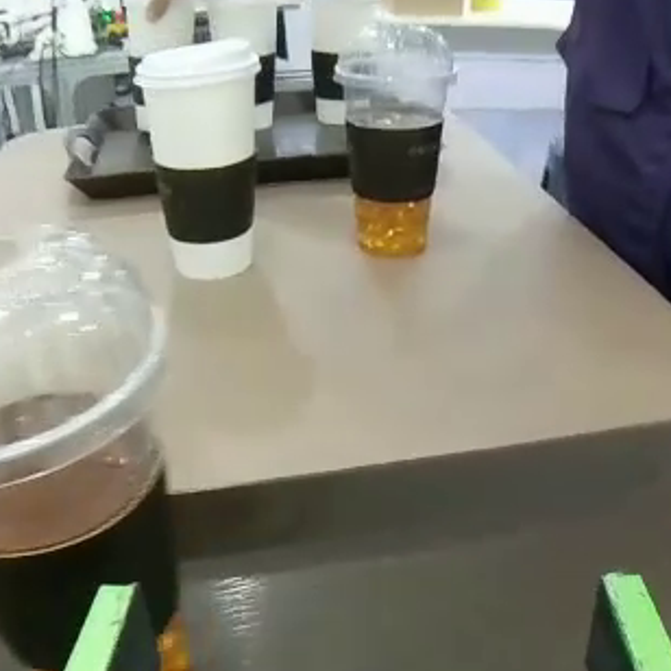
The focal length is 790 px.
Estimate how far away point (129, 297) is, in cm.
19.7
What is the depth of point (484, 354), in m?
0.499
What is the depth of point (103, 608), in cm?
12.0
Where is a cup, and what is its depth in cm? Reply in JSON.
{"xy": [199, 88], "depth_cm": 49.3}
